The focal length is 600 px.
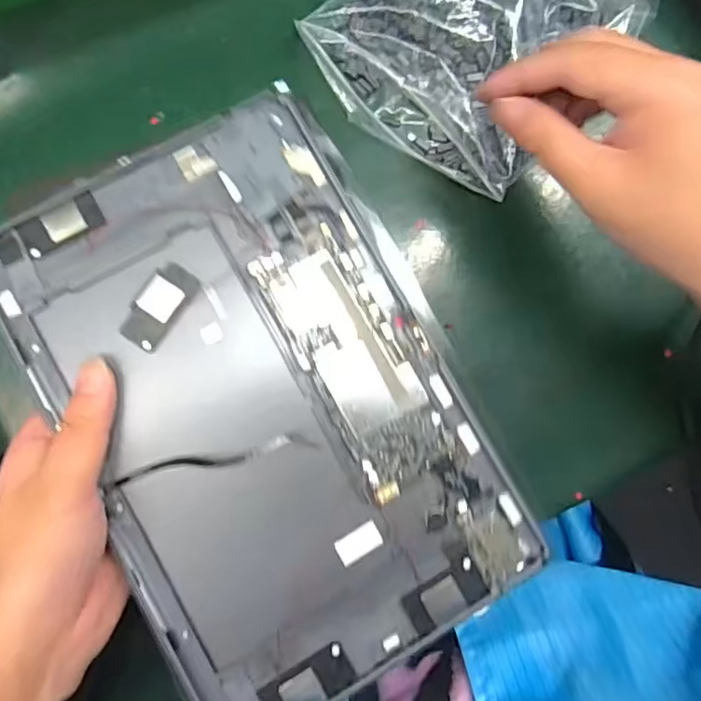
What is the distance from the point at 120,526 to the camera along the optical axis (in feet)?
0.87

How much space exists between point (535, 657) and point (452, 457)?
11.0 centimetres

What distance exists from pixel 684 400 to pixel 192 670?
291 millimetres

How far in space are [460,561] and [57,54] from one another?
34.2cm

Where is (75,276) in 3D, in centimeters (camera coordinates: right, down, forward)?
(-12.7, -3.5, 27.1)

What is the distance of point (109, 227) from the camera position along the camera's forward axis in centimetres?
27.3

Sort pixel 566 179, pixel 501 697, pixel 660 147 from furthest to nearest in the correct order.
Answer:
1. pixel 501 697
2. pixel 566 179
3. pixel 660 147

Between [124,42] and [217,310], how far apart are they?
18.0cm

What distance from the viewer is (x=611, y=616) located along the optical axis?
12.57 inches

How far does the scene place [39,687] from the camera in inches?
9.55

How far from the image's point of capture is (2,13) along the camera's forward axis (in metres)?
0.31

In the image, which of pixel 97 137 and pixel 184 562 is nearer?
pixel 184 562

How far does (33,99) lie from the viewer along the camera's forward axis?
323 millimetres

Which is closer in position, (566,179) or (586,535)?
(566,179)

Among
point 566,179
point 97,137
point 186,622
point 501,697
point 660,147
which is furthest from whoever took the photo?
point 97,137

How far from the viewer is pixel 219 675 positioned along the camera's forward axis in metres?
0.27

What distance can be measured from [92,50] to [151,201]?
0.12m

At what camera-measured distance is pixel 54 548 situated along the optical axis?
24.0cm

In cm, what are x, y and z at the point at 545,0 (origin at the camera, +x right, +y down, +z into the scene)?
(10.8, -19.5, 32.1)

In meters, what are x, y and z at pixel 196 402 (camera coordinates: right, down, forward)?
(-0.071, 0.022, 0.277)

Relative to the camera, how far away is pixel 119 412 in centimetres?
27.1

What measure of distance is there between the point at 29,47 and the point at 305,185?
189 millimetres
